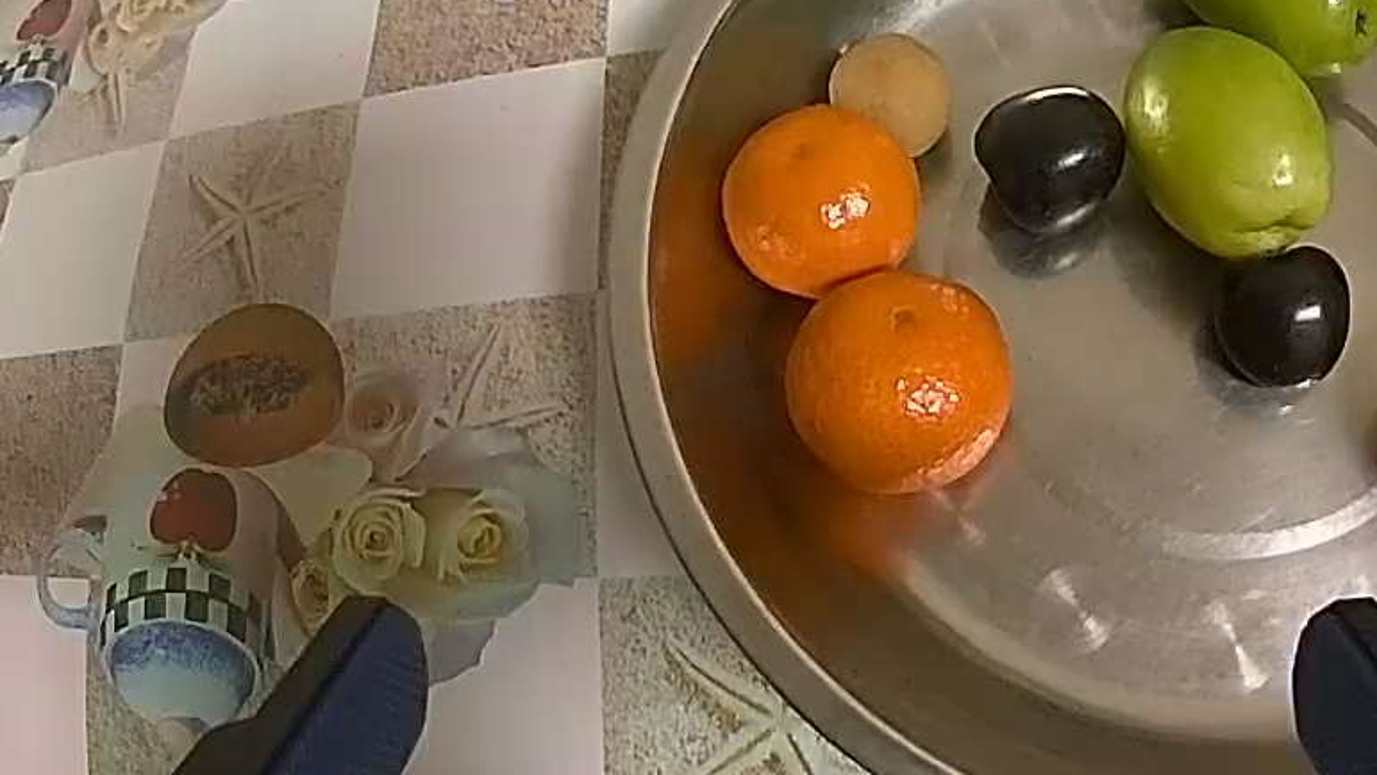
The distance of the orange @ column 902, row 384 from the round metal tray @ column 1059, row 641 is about 59 mm.
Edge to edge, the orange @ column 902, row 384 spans 39 mm.
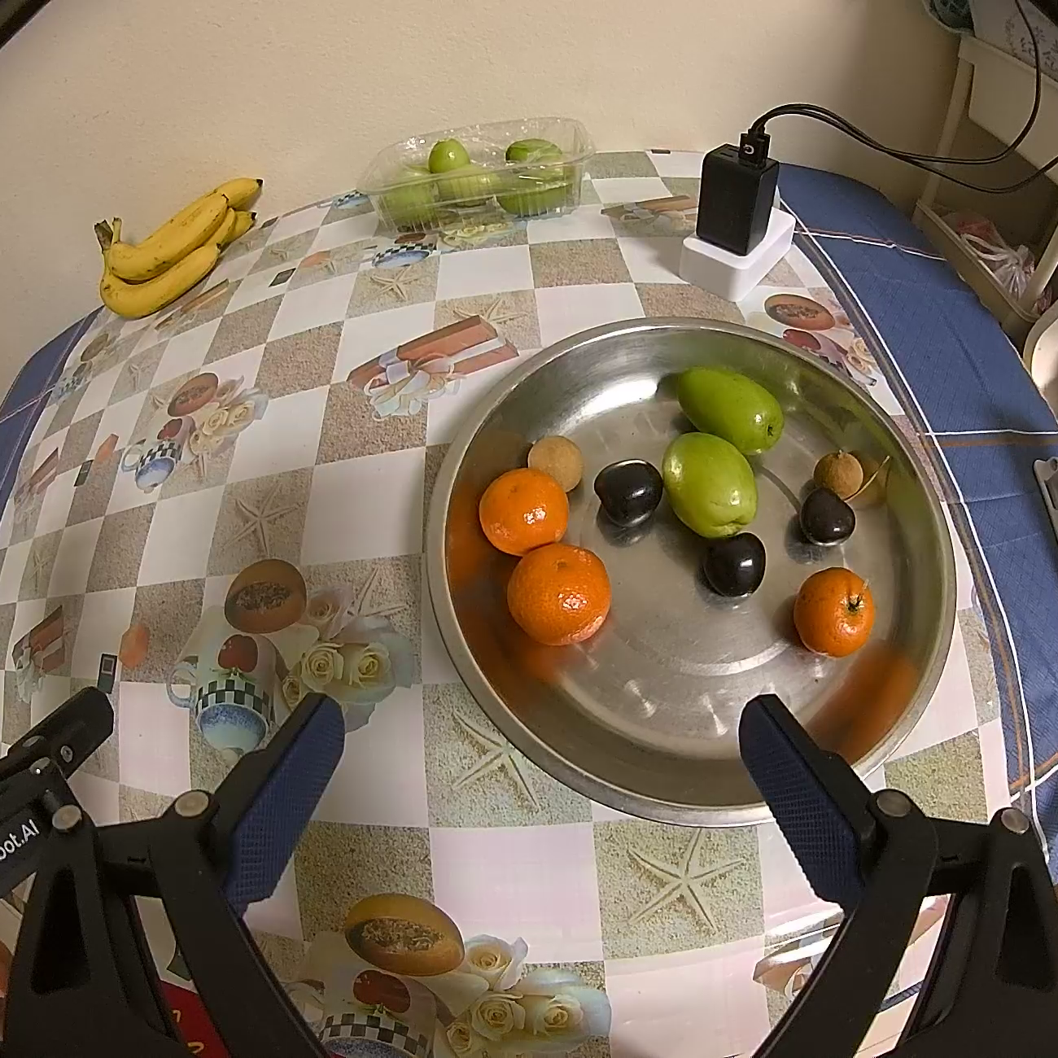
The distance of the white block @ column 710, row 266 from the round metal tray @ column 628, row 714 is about 276 mm.
